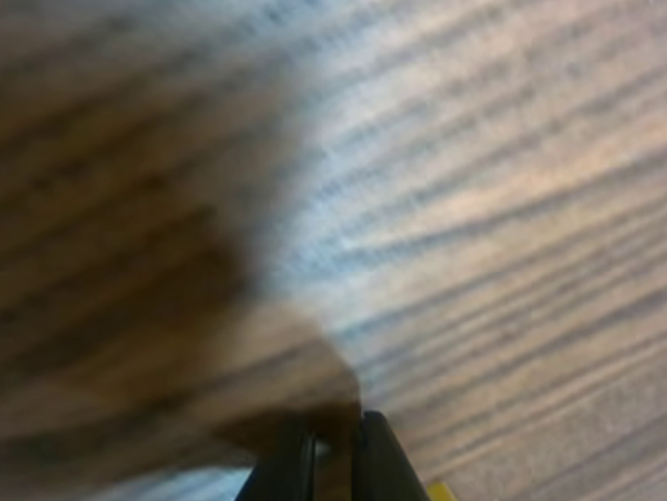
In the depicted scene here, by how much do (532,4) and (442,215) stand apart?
0.04 meters

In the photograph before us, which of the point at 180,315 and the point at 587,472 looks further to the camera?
the point at 587,472

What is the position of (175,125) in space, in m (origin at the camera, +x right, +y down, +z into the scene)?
(-0.022, -0.018, 0.075)

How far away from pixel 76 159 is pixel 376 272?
5.0 cm

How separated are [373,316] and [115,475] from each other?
0.05 m

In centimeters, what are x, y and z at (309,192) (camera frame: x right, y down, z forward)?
(-0.4, -0.9, 8.4)

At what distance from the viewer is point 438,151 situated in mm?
89

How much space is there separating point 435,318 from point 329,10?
5.5 centimetres

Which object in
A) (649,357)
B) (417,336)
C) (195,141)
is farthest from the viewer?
(649,357)

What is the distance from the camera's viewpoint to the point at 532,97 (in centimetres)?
9.1

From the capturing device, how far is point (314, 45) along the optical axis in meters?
0.08

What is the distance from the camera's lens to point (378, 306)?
0.308 feet

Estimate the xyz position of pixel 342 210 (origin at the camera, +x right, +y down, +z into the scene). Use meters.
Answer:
(0.001, -0.006, 0.087)

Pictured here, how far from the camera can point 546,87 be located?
3.60 inches

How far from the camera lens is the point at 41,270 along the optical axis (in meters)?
0.07

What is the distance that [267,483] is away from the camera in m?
0.07

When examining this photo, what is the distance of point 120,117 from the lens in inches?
2.86

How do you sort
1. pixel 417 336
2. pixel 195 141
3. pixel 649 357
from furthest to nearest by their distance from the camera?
pixel 649 357
pixel 417 336
pixel 195 141

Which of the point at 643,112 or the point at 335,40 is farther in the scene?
the point at 643,112

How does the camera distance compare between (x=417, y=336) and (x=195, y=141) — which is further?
(x=417, y=336)

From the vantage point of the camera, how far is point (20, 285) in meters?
0.07

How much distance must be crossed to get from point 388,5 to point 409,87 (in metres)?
0.01

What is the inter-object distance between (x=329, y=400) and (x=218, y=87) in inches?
2.24
